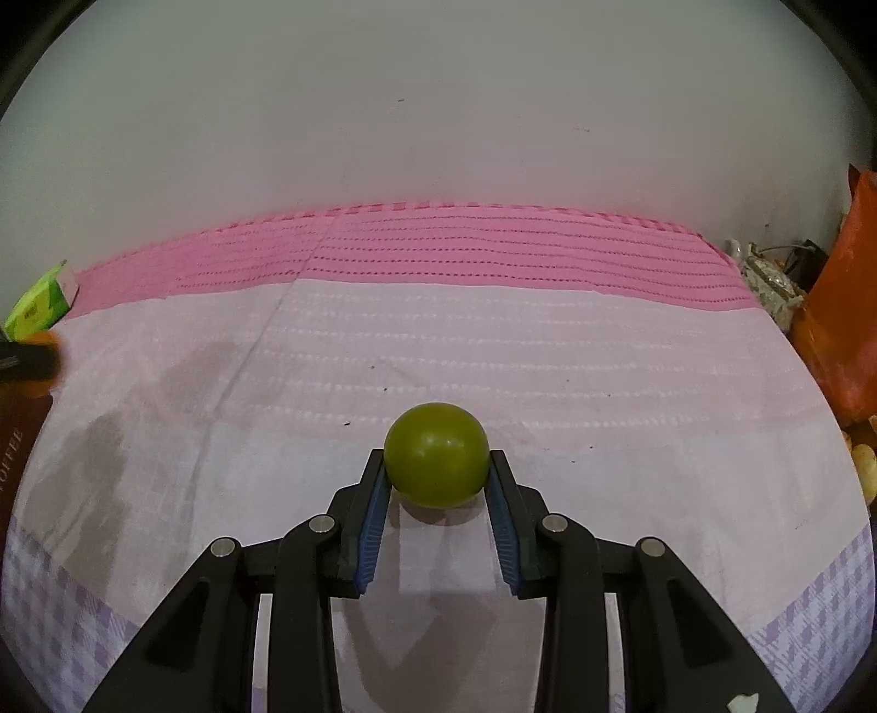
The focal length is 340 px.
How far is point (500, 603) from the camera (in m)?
0.10
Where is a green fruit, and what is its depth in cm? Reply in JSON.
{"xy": [437, 454], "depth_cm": 10.0}
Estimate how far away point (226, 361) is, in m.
0.18
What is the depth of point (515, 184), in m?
0.32
